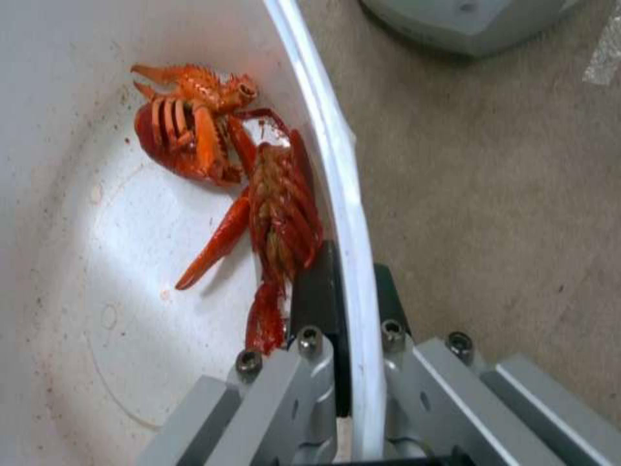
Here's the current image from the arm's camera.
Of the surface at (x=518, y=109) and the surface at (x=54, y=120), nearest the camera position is the surface at (x=54, y=120).
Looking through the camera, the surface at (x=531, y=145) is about 632 mm away.
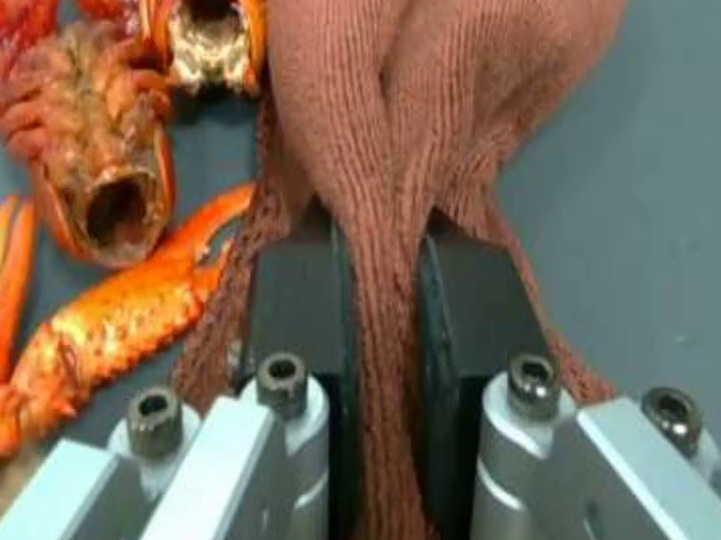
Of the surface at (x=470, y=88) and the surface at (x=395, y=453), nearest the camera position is the surface at (x=395, y=453).
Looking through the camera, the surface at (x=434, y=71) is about 129 mm away.
